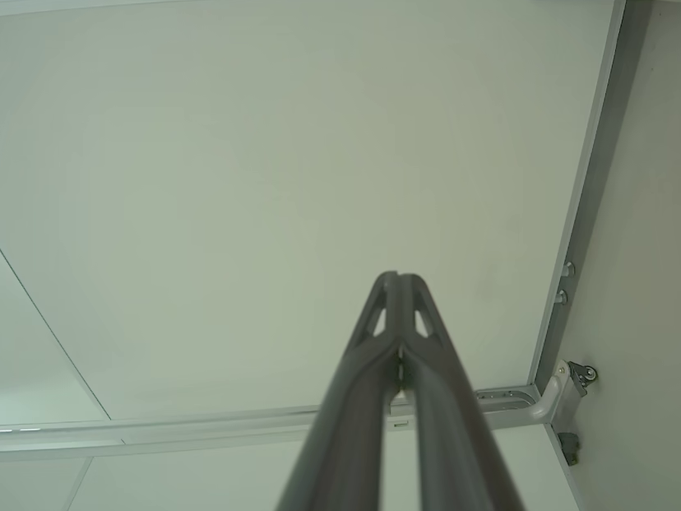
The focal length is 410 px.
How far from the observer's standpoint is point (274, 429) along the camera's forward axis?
1.080 meters

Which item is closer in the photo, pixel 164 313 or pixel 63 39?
pixel 63 39

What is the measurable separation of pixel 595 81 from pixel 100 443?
4.649 feet

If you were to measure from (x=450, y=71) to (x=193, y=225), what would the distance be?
0.561m

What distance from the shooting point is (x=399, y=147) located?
0.734 meters

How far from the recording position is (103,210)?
0.817 metres

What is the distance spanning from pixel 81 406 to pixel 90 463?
14.6 cm

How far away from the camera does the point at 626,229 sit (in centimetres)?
71.3

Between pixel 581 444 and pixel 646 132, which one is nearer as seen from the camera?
pixel 646 132

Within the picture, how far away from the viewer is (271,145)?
2.429 ft

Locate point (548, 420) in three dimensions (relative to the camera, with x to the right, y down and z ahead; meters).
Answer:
(0.511, 0.405, 0.940)

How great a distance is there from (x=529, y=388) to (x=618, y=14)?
0.906 meters

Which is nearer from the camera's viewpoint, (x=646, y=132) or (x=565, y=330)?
(x=646, y=132)

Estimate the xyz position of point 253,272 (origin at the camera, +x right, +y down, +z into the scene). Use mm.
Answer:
(-183, 37, 892)

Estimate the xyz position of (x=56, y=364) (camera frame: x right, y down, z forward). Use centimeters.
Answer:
(-68.8, 26.6, 104.8)

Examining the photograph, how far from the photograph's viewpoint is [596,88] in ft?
2.153

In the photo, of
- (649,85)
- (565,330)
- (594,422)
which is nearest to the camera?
(649,85)

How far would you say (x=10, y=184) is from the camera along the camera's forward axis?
0.792 meters

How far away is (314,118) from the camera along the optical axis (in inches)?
28.06

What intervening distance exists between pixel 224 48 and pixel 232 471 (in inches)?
36.51

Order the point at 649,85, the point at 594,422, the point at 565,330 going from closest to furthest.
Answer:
the point at 649,85, the point at 594,422, the point at 565,330

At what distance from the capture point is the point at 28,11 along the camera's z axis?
0.639 metres

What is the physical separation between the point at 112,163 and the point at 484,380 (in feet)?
3.272
